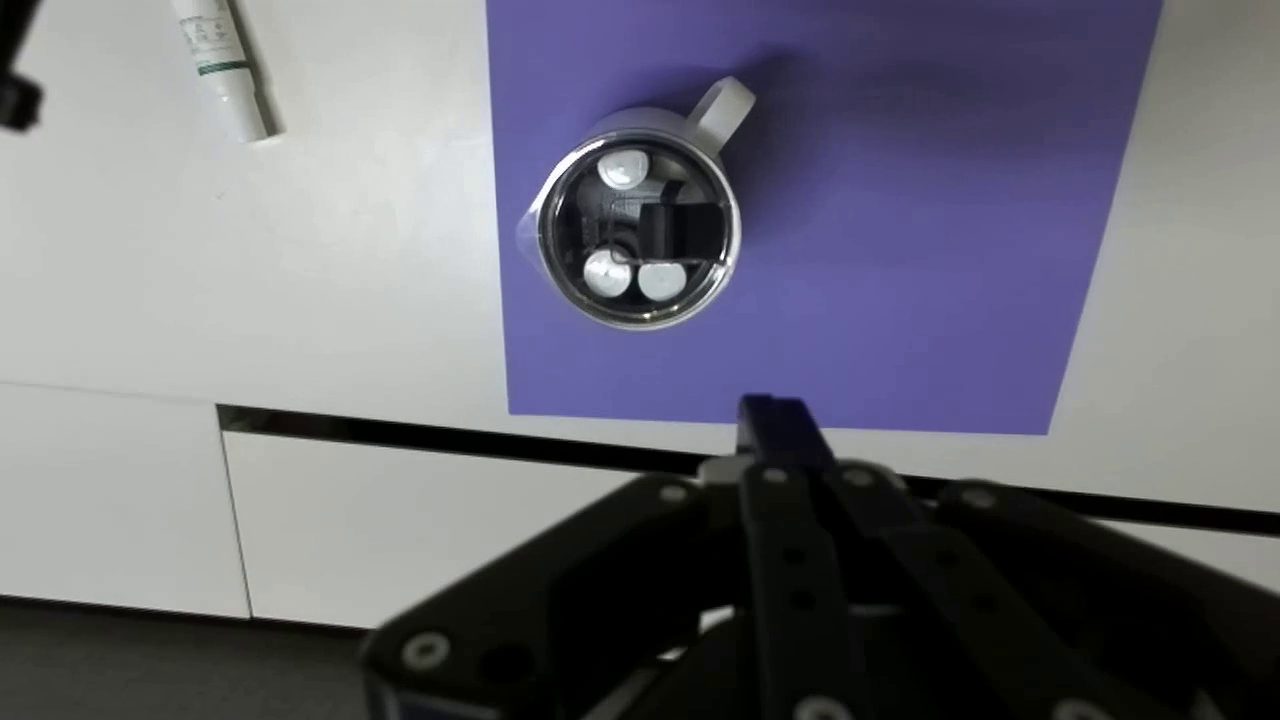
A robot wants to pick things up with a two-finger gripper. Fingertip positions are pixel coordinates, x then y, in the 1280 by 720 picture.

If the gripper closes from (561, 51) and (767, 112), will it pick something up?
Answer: No

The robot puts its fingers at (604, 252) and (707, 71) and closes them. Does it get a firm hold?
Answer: No

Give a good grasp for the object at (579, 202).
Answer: [[553, 139], [751, 193]]

